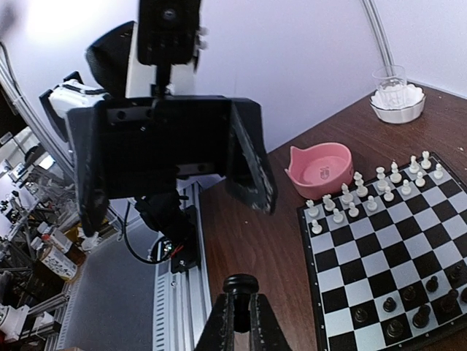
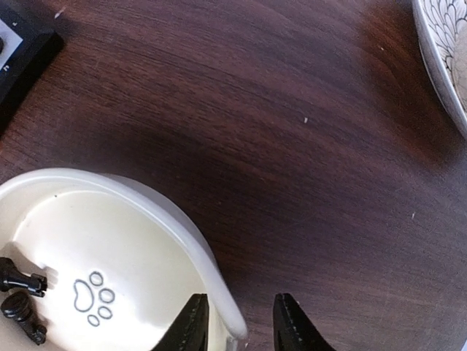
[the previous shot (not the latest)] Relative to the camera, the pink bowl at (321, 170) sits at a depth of forty-eight centimetres.
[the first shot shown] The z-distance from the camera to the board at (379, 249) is twenty-eight centimetres.
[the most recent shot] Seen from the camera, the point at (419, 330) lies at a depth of fifteen centimetres.
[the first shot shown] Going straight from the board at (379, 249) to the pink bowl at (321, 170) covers twenty-three centimetres.
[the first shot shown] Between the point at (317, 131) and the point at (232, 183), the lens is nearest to the point at (232, 183).
